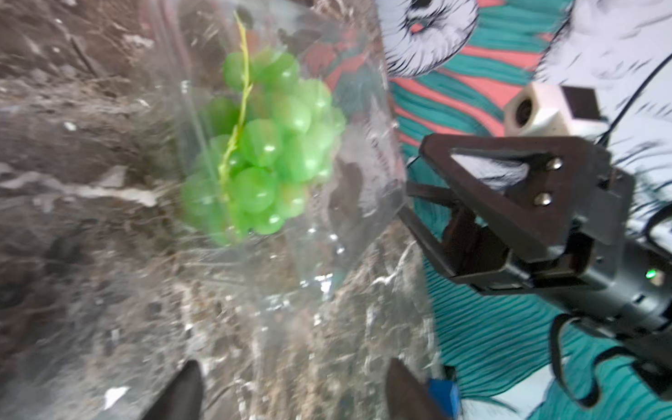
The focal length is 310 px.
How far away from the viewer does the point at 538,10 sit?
49.9 cm

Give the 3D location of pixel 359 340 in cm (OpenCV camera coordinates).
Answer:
(1.9, 11.4, 29.7)

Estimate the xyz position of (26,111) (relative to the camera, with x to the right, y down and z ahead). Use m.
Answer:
(-0.115, -0.034, 0.097)

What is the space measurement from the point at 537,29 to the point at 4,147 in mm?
626

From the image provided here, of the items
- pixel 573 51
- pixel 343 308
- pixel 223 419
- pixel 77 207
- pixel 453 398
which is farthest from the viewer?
pixel 573 51

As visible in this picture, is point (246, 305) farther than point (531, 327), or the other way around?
point (531, 327)

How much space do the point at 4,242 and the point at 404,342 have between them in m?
0.39

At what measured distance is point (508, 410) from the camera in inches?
22.45

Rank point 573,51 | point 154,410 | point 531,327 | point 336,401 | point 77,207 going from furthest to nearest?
point 531,327 → point 573,51 → point 336,401 → point 77,207 → point 154,410

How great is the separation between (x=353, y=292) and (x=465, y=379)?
16.38 inches

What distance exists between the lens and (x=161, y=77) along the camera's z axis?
0.488ft

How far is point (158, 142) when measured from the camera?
143 millimetres

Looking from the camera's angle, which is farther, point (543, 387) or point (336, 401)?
point (543, 387)

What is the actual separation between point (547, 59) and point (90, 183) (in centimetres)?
59.5

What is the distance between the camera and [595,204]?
17.0cm

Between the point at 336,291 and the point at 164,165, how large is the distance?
0.585 feet

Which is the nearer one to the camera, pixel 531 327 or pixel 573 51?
pixel 573 51

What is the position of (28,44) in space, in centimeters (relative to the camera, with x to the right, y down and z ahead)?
(-11.8, -6.0, 10.0)

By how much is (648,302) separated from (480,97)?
1.400 feet

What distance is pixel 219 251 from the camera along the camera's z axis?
0.17 meters

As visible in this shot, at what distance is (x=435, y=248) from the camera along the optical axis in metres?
0.23

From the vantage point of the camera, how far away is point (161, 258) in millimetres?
137

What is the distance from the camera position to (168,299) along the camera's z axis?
138 millimetres
